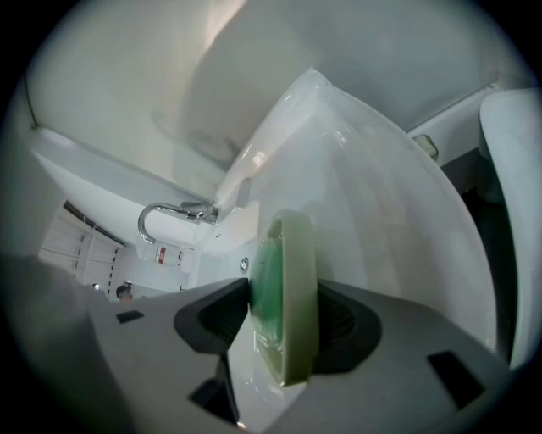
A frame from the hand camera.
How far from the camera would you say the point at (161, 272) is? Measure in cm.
131.0

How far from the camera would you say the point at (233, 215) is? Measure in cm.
32.7

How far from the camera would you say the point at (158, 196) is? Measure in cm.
55.4

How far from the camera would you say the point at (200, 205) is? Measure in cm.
38.6

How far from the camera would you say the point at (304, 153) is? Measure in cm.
17.3

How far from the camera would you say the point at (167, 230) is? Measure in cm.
81.3

